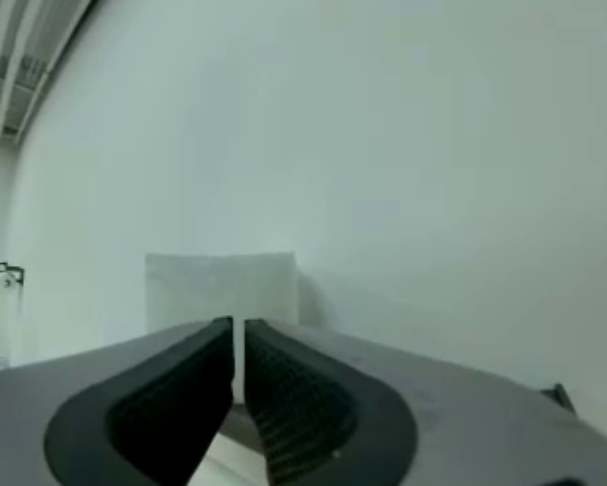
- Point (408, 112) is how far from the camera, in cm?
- 22.5 cm.
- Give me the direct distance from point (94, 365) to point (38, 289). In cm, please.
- 131.2 cm.
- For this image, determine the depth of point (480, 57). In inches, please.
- 7.6 in.
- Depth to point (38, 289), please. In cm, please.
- 91.3 cm.
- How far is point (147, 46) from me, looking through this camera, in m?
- 0.529 m.
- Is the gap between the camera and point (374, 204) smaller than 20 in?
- Yes.
